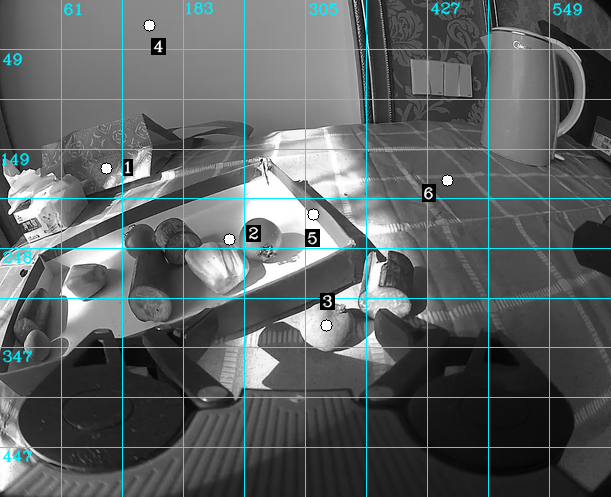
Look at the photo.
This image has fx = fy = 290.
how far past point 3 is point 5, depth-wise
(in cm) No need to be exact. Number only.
10

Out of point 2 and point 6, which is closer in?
point 2

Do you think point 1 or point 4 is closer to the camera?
point 1

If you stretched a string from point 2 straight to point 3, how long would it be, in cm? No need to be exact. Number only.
15

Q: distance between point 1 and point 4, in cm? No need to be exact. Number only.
45

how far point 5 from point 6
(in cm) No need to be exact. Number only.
19

